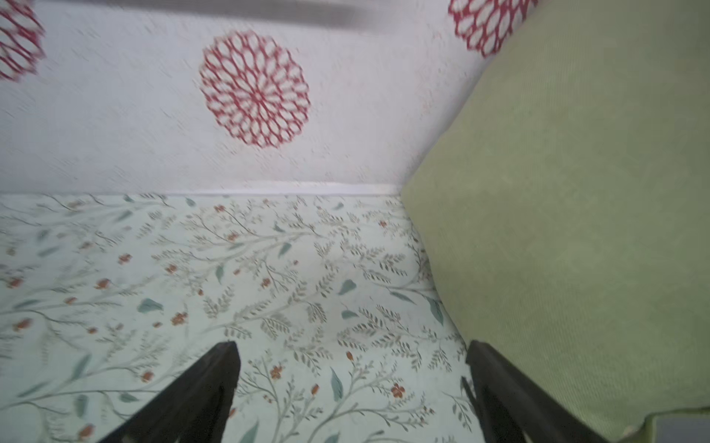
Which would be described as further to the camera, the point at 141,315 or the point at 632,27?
the point at 141,315

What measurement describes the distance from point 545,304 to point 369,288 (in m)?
0.208

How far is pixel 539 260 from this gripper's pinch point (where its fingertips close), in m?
0.232

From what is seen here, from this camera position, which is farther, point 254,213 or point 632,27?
point 254,213

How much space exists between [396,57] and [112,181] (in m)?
0.562

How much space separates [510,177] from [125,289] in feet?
1.673

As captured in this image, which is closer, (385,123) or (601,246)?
(601,246)

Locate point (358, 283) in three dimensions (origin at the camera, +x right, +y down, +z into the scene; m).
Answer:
(0.010, 0.092, 0.373)

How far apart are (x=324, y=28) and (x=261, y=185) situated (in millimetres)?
287

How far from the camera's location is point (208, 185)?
499 millimetres

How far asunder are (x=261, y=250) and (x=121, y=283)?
18.7 cm

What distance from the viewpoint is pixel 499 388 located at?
80 mm

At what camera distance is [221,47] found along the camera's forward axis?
0.370m

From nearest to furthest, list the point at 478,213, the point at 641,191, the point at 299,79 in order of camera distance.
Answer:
1. the point at 641,191
2. the point at 478,213
3. the point at 299,79

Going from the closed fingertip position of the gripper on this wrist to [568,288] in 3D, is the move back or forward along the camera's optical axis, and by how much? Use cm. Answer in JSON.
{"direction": "forward", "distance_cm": 12.3}

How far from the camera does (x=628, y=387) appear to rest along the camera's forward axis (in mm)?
196

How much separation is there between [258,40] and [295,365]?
423mm

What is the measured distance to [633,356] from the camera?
0.624 feet

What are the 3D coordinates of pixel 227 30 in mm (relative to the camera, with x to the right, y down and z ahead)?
(-180, -253, 359)

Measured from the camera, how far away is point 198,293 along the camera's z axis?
0.342 metres

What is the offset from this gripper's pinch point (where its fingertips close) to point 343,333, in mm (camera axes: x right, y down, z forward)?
(-11, 89, 226)

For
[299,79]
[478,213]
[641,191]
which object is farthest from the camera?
[299,79]

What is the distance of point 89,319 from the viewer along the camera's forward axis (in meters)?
0.309

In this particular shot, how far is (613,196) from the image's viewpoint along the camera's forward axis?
0.205 m

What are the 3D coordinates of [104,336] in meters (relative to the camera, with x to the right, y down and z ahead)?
(-0.295, 0.133, 0.297)

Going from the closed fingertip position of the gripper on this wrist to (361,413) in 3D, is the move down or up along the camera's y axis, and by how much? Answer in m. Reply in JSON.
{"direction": "down", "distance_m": 0.145}

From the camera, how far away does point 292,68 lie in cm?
40.1
